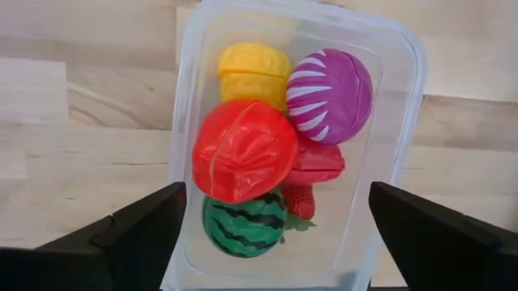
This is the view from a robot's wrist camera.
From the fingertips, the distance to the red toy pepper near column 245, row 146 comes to 3.8cm.
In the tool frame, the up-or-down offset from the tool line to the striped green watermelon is 5.2cm down.
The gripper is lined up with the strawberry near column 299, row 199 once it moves 2.1cm to the right and 4.9cm down.
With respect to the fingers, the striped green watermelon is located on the left.
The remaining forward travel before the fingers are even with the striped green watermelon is 4.6cm.
